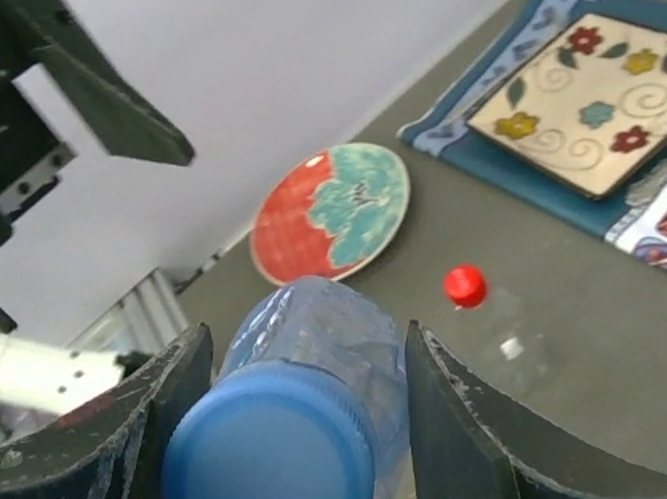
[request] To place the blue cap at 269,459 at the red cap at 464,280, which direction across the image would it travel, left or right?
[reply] Right.
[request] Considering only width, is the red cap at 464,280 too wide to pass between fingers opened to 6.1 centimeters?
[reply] Nope.
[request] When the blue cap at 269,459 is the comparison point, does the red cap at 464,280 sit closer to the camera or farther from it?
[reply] Farther.
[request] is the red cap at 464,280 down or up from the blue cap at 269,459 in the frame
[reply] Up.
